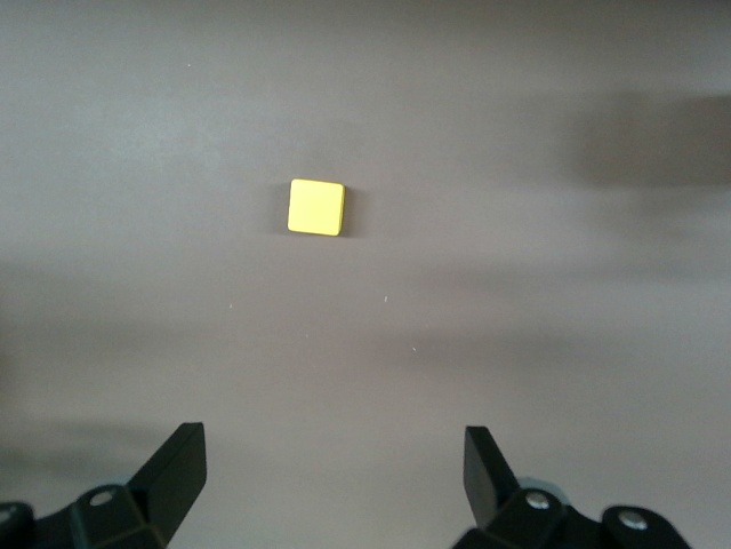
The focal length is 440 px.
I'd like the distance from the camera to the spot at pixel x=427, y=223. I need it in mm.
Roughly 476 millimeters.

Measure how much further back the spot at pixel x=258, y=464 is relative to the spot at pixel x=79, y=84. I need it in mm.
Around 81 millimeters, I think.

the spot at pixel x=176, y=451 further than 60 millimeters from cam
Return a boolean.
True

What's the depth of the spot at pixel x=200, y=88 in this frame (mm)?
I'd estimate 449 millimeters.

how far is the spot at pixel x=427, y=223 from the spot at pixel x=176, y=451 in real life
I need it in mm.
~383 millimeters

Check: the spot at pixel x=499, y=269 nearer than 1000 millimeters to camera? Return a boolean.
True

